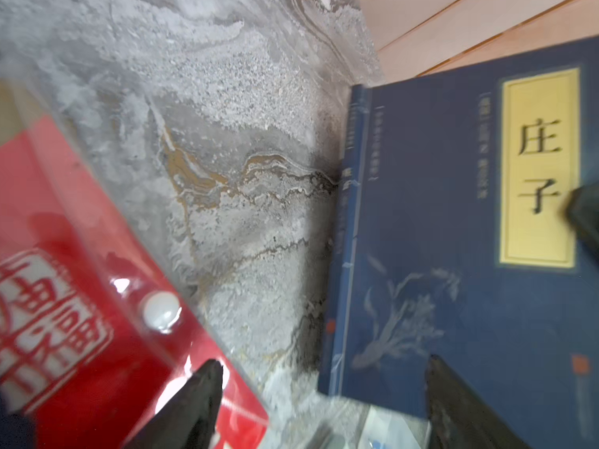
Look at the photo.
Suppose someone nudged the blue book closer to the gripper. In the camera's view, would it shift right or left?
Left
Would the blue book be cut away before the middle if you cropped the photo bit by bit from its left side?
No
